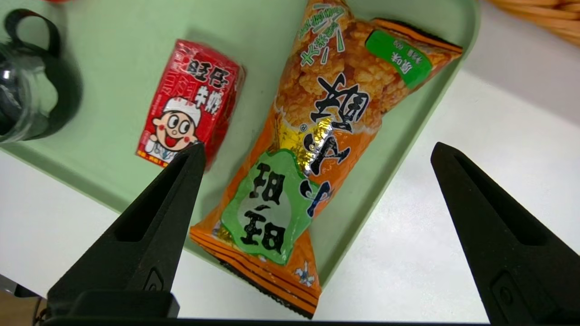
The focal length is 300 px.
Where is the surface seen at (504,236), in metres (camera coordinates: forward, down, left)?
(0.074, 0.018, -0.054)

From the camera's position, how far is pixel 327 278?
0.244m

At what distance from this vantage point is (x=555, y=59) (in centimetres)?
19.2

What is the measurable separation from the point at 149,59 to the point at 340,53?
15.3cm

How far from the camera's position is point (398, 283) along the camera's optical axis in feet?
0.784

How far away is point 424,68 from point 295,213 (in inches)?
4.29

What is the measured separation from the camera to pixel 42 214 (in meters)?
0.273

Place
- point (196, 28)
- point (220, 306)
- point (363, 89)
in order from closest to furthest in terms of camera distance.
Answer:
1. point (363, 89)
2. point (196, 28)
3. point (220, 306)

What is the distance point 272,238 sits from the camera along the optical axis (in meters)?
0.177

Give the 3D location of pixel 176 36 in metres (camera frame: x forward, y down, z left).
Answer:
(0.220, -0.097, 0.087)

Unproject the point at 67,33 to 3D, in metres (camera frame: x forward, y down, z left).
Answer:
(0.232, -0.105, 0.179)

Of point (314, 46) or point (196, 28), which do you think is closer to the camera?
point (314, 46)

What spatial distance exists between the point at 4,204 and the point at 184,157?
29.3 centimetres

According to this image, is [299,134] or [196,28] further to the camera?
[196,28]

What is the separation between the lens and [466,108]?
0.674ft

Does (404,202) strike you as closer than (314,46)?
No

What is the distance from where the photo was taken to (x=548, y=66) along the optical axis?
19.3 cm

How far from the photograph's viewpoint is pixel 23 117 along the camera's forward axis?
0.646 feet

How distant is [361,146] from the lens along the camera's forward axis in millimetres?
170

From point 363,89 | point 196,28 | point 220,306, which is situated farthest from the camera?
point 220,306

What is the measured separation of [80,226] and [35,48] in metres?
0.153

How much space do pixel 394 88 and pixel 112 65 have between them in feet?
0.705
